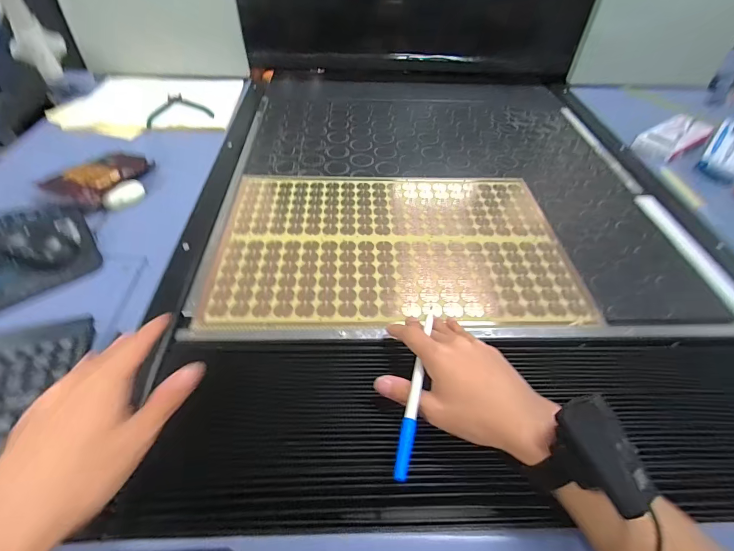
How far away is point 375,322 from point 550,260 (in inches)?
10.26

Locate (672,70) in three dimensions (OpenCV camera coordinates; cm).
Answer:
(81.6, -55.0, 99.0)

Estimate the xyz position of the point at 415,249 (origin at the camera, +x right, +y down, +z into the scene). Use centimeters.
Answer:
(6.8, -3.7, 51.2)

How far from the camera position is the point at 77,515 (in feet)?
0.686

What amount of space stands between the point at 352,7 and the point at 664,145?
5.494 ft

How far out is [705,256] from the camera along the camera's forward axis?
50.5 cm

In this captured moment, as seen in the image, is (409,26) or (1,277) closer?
(1,277)

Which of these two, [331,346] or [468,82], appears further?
[468,82]

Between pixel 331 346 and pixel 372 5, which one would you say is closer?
pixel 331 346

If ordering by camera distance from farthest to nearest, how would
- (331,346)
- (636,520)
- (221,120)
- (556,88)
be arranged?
1. (556,88)
2. (221,120)
3. (331,346)
4. (636,520)

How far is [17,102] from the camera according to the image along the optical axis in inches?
43.90

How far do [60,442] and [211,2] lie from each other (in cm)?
93.7

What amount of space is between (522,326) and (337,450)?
250mm

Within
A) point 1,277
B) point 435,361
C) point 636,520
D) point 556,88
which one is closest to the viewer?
point 636,520

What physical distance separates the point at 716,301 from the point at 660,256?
0.081 meters

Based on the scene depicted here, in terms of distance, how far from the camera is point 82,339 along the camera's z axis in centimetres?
36.5

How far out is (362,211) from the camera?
562 millimetres

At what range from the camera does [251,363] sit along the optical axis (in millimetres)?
381

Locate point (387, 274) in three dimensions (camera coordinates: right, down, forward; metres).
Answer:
(0.026, -0.002, 0.480)

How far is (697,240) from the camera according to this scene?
21.23 inches

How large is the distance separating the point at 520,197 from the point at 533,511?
44.8cm

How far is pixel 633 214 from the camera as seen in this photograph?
0.567 m

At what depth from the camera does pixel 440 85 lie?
3.016ft
